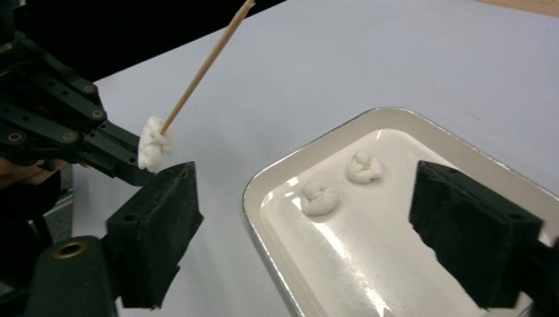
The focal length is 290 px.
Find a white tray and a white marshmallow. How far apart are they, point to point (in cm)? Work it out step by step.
White tray: at (353, 267), depth ≈ 16.8 cm
White marshmallow: at (156, 143), depth ≈ 13.9 cm
Difference across the image ≈ 12.6 cm
Depth difference = 16.8 − 13.9 = 2.9 cm
Distance = √(difference across the image² + depth difference²) = √(12.6² + 2.9²) = 12.9 cm
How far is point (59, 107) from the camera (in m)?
0.166
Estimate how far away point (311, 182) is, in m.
0.197
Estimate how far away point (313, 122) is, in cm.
26.5
